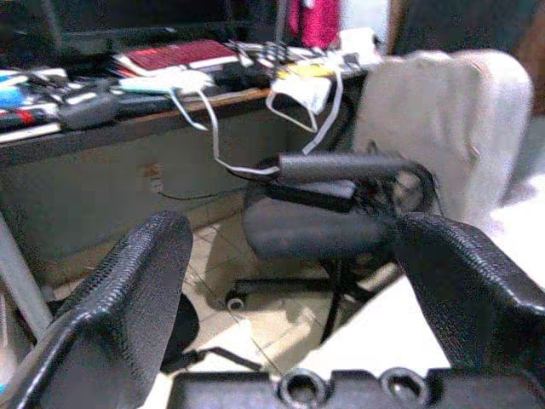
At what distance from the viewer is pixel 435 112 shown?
0.574 m

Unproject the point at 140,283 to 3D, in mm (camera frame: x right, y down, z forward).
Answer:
(-26, 16, 67)

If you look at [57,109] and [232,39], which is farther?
[232,39]

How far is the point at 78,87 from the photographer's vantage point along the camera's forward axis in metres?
0.643

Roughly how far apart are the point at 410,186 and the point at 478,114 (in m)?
0.170

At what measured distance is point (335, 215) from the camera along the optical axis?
2.461ft

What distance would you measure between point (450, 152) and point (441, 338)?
0.531 meters

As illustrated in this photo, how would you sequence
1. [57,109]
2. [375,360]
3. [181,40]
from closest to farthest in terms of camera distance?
1. [375,360]
2. [57,109]
3. [181,40]

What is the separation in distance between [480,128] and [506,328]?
527mm

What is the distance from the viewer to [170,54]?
2.811 ft

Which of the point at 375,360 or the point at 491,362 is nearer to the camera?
the point at 491,362

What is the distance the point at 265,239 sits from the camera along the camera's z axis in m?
0.718

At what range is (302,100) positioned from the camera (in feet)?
2.501

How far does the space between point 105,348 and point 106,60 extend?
3.120ft

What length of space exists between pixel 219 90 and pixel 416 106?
38.8 centimetres

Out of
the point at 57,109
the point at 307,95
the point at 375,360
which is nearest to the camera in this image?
the point at 375,360

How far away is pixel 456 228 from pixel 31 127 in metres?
0.616

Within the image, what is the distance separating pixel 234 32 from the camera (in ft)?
3.346

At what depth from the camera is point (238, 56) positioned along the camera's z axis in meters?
0.899

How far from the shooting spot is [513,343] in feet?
0.200

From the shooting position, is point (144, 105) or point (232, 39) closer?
point (144, 105)

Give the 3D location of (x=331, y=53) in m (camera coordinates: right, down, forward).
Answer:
(0.167, -0.419, 0.973)

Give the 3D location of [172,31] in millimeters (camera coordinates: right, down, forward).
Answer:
(-268, -451, 913)
